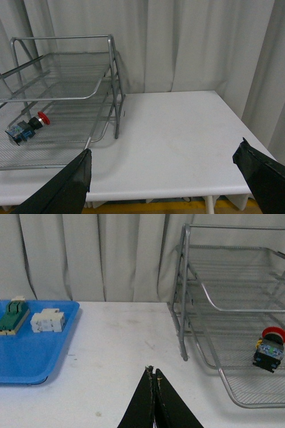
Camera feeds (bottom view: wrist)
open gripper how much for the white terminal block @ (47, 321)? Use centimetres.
I'd put it at 8.7 cm.

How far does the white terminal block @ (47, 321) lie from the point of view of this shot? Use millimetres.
About 593 mm from the camera.

